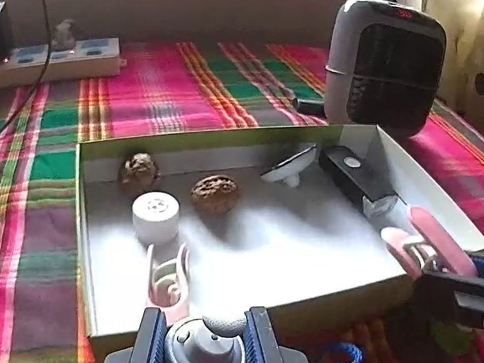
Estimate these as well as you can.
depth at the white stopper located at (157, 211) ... 0.221 metres
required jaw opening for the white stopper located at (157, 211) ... 0.026 metres
